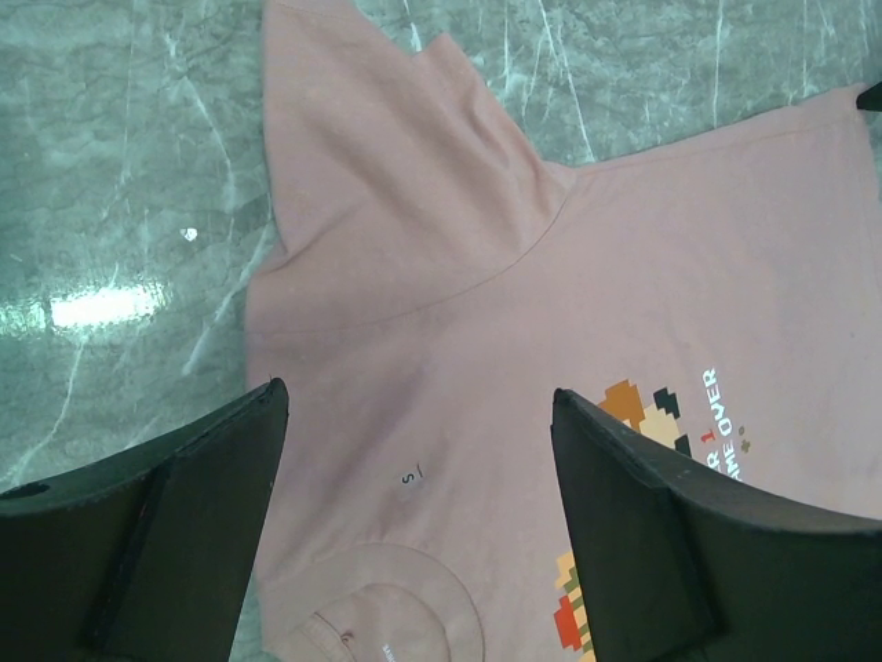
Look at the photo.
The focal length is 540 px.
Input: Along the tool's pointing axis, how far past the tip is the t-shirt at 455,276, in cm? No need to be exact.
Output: 14 cm.
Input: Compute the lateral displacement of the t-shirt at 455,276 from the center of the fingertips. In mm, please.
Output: Right: 13 mm.
